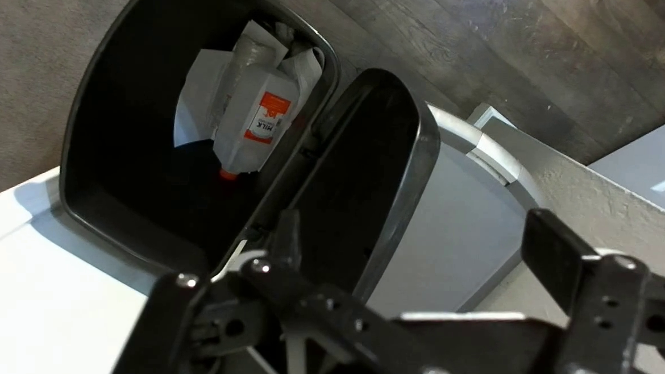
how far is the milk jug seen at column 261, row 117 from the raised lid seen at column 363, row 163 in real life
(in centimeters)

About 44.9 cm

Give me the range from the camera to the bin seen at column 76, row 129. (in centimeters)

About 53.8 cm

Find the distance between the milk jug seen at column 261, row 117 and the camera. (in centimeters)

About 83.2 cm

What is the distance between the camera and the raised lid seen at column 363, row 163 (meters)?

About 0.433 m

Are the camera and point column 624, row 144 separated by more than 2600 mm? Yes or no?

No

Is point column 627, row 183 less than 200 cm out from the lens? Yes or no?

Yes

